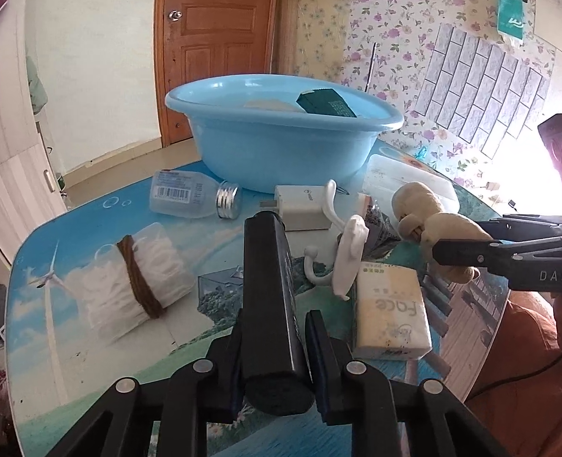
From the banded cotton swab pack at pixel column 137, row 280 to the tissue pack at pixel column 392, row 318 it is 14.6 centimetres.
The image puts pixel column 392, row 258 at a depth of 20.1 centimetres.
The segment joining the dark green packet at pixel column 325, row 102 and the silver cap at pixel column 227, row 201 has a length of 14.1 centimetres.
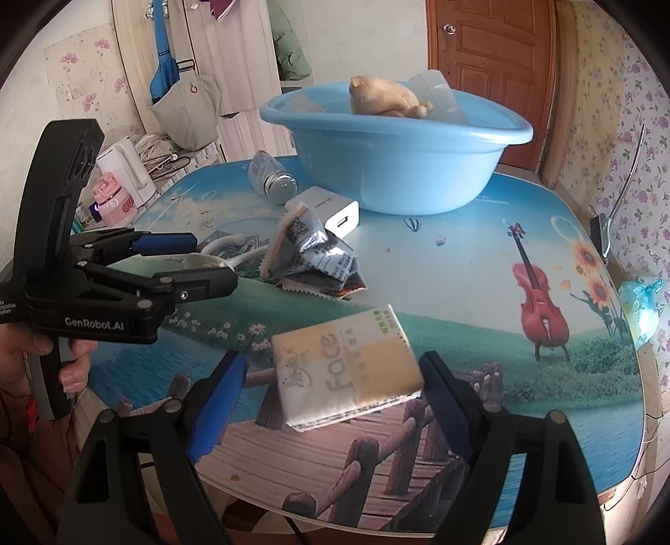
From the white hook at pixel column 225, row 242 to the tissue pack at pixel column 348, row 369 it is 16.1 centimetres.
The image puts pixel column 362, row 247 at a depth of 18.5 centimetres.
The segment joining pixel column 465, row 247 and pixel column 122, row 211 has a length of 72.7 centimetres.
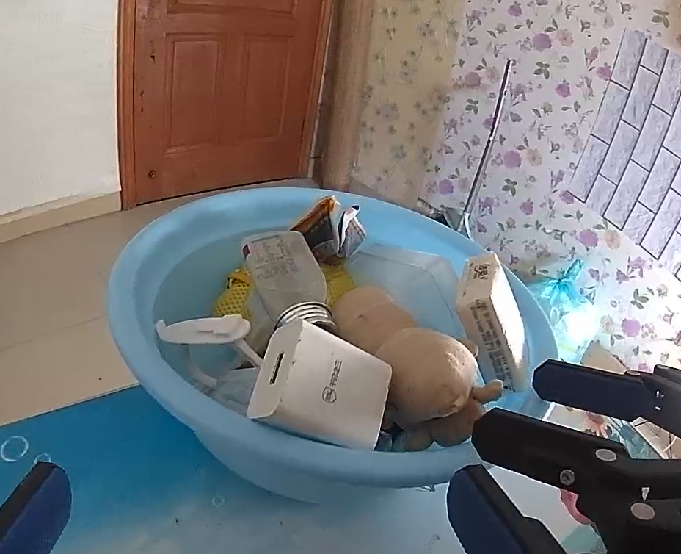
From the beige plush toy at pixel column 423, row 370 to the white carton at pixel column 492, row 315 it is 4.8 centimetres.
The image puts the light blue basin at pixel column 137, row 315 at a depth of 19.3 centimetres.
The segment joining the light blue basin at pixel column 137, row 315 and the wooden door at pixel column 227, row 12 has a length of 157.3 centimetres.
